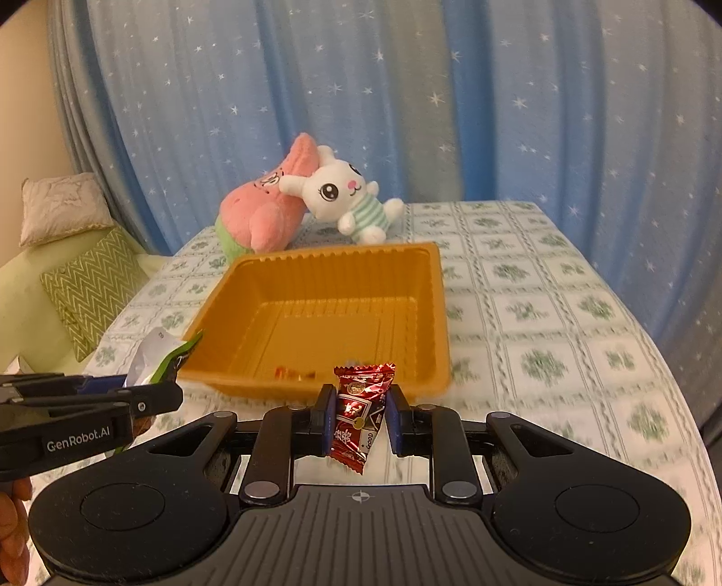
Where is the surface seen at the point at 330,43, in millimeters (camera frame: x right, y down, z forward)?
(-66, -601, 578)

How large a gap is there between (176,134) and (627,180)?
1.268 meters

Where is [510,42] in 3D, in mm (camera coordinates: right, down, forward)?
(300, -541, 461)

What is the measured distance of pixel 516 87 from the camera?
52.4 cm

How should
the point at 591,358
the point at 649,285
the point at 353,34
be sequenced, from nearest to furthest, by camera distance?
the point at 591,358
the point at 353,34
the point at 649,285

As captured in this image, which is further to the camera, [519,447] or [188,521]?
[519,447]

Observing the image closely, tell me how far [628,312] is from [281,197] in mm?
538

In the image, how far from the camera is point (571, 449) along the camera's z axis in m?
0.064

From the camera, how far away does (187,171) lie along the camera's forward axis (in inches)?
37.51

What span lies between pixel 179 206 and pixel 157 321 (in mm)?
824

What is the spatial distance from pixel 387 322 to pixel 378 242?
16.2 cm

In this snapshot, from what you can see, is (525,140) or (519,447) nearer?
(519,447)

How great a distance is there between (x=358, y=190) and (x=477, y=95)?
0.380m

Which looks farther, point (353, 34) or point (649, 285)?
point (649, 285)

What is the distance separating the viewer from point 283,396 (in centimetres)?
30.3

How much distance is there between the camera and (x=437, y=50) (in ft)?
1.557

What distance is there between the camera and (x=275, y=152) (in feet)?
2.734

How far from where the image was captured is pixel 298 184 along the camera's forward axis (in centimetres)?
48.8

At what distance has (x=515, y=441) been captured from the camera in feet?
0.236

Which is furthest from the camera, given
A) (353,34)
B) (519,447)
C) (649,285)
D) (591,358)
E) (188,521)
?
(649,285)

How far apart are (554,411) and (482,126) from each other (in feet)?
2.023

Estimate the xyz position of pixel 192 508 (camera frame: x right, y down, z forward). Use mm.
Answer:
(-30, 35, 47)

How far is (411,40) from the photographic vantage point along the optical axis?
48.2 centimetres
